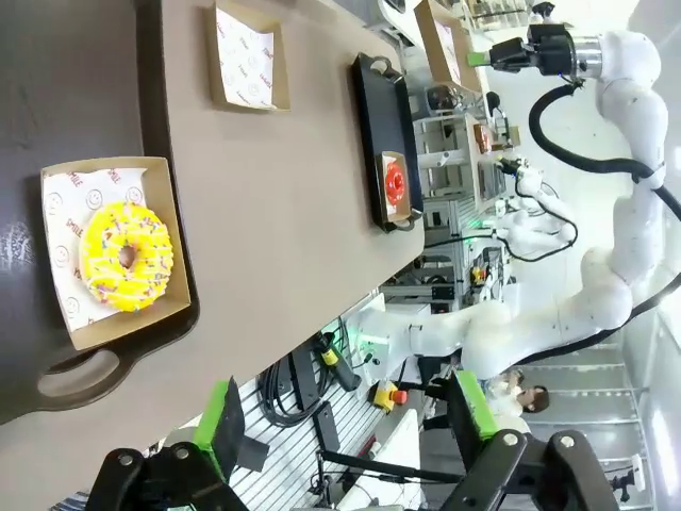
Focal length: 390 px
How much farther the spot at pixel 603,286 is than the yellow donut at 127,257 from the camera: 33.6cm.
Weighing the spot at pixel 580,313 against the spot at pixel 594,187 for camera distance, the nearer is the spot at pixel 580,313.
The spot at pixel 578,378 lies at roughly 366.2cm from the camera.
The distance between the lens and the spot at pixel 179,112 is 37.9cm.
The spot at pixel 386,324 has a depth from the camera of 102.3cm.
